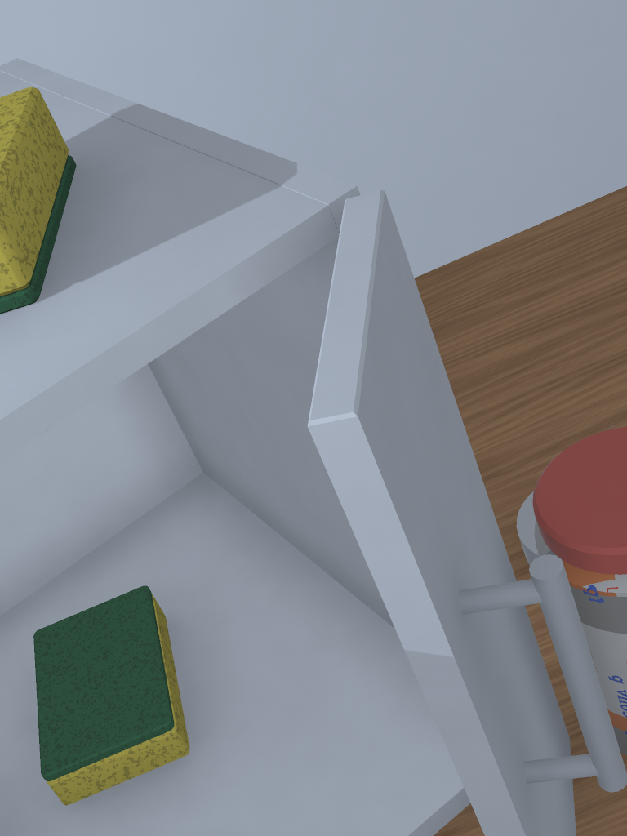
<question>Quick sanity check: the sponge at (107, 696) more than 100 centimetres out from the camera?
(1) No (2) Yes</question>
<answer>(1)</answer>
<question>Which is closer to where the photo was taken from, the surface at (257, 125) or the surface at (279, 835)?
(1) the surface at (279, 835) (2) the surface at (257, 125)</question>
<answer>(1)</answer>
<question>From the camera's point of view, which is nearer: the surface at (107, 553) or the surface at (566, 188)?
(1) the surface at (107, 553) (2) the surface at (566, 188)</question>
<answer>(1)</answer>
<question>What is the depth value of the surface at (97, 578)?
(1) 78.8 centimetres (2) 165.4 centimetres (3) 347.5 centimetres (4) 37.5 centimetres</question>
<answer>(1)</answer>
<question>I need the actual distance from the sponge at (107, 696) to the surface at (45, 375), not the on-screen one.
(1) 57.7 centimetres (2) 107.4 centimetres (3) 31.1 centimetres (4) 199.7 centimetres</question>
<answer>(3)</answer>
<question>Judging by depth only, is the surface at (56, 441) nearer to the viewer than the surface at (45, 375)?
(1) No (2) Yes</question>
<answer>(1)</answer>
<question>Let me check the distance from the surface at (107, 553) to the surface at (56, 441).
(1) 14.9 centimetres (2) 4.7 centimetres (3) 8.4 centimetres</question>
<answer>(3)</answer>
